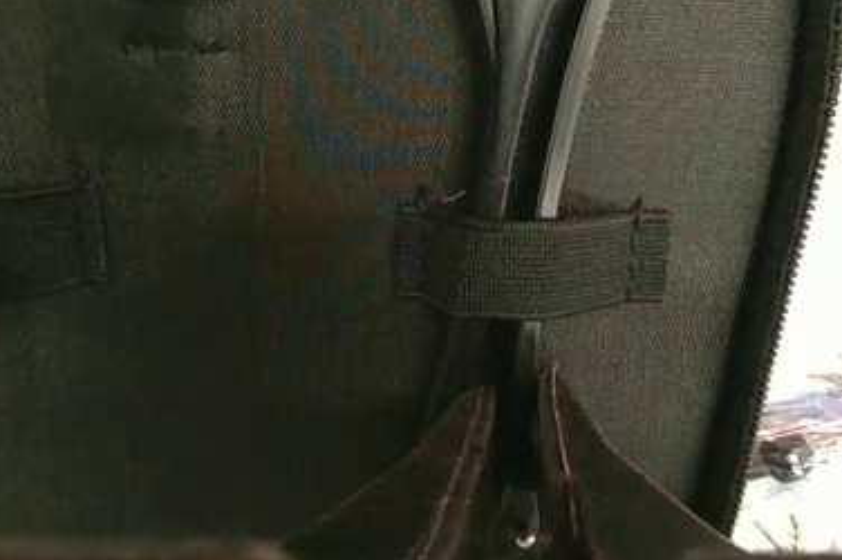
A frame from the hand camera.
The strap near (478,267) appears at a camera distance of 129 mm.
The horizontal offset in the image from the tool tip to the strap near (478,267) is 5 mm left.
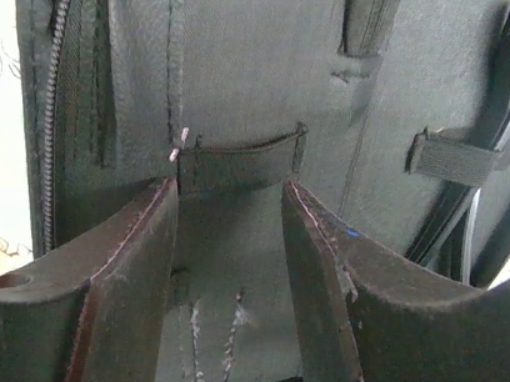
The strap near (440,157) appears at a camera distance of 183 mm.
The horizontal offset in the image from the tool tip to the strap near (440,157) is 79 mm right.
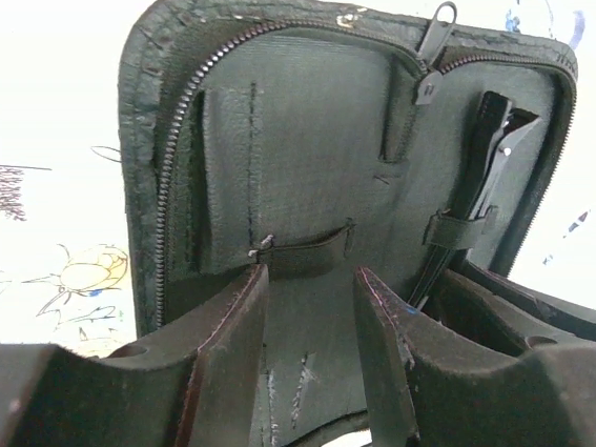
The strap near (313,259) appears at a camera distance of 158 mm.
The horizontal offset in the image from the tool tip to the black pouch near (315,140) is 2 mm right.
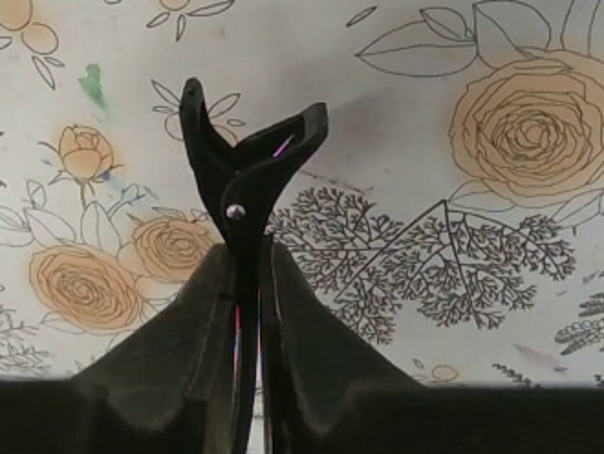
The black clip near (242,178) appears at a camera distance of 129 mm.
